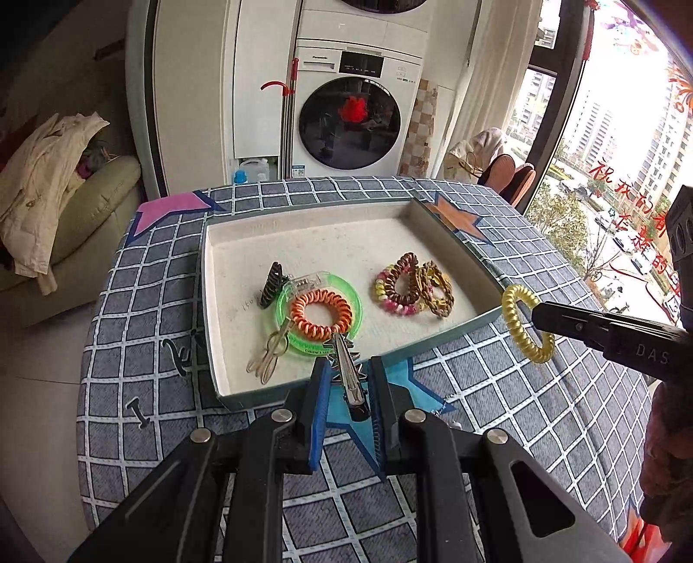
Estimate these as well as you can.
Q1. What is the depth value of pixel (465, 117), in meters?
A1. 1.010 meters

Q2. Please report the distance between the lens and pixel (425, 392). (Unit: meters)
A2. 0.213 meters

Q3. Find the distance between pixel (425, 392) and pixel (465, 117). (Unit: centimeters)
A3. 135.1 centimeters

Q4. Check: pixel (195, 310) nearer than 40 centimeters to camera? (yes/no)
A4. yes

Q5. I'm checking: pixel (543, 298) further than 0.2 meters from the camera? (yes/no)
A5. yes

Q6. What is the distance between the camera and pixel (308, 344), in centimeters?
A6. 21.3 centimeters

